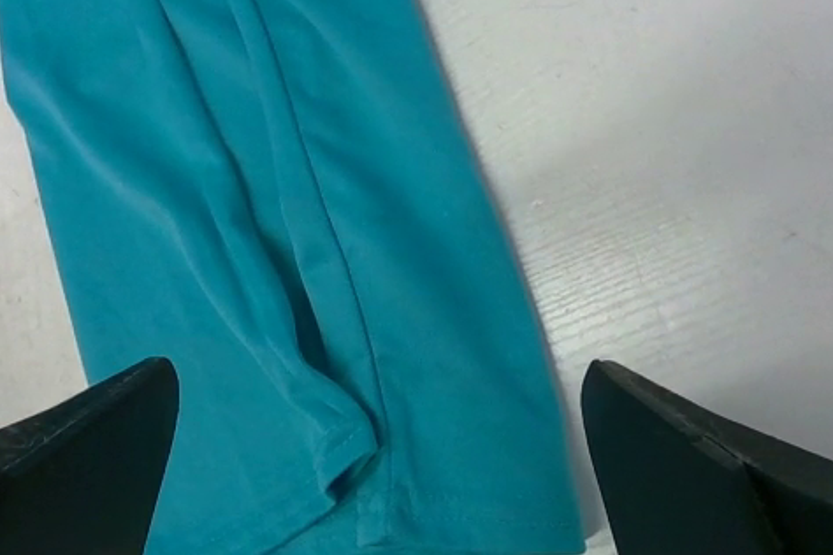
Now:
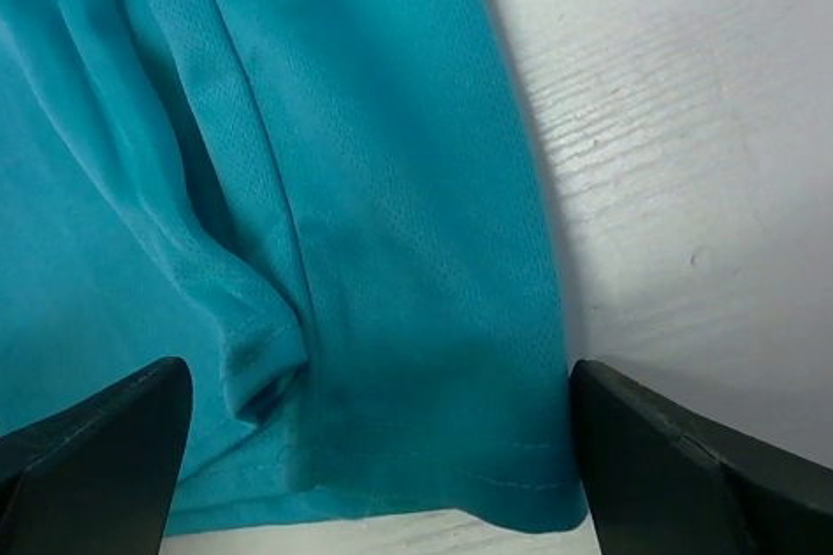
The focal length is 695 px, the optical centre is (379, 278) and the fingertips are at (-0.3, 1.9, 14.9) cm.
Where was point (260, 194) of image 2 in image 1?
[350, 337]
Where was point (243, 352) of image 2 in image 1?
[332, 445]
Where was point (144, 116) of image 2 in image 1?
[268, 284]
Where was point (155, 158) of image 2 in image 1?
[276, 312]
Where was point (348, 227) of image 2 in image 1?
[412, 360]
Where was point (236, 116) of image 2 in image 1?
[336, 286]
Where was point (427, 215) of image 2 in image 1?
[469, 351]
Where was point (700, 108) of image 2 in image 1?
[630, 290]
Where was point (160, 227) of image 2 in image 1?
[280, 358]
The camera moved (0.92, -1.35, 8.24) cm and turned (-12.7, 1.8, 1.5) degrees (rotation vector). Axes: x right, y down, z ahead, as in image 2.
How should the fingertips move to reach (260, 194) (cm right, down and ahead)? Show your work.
Match in image 1: (350, 337)
Lens distortion: small
With the camera's turn undone = (350, 337) rotated by (12.7, -1.8, -1.5) degrees = (327, 183)
Disparity in x = 327 - 260 = 67 px
Pixels from centre = 327 - 379 = -52 px
Depth = (focal length * move right - pixels from centre * move ahead) / disparity = (695 * 0.92 - (-52) * 8.24) / 67 = (639.4 - (-428.48)) / 67 = 1067.88 / 67 = 15.9 cm
Right of the camera = (x - centre x) * depth / focal length = (260 - 379) * 15.9 / 695 = -2.7 cm
Down from the camera = (y - centre y) * depth / focal length = (194 - 278) * 15.9 / 695 = -1.9 cm
From the fingertips = (right, down, depth) - fingertips = (-2.7, -1.9, 15.9) - (-0.3, 1.9, 14.9) = (-2.4, -3.8, 1.0) cm
Between the fingers? no
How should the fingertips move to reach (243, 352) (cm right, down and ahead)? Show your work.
Match in image 1: (332, 445)
Lens distortion: small
With the camera's turn undone = (332, 445) rotated by (12.7, -1.8, -1.5) degrees = (314, 289)
Disparity in x = 314 - 243 = 71 px
Pixels from centre = 314 - 379 = -65 px
Depth = (focal length * move right - pixels from centre * move ahead) / disparity = (695 * 0.92 - (-65) * 8.24) / 71 = (639.4 - (-535.6)) / 71 = 1175 / 71 = 16.5 cm
Right of the camera = (x - centre x) * depth / focal length = (243 - 379) * 16.5 / 695 = -3.2 cm
Down from the camera = (y - centre y) * depth / focal length = (352 - 278) * 16.5 / 695 = 1.8 cm
From the fingertips = (right, down, depth) - fingertips = (-3.2, 1.8, 16.5) - (-0.3, 1.9, 14.9) = (-2.9, -0.1, 1.6) cm
Between the fingers? maybe
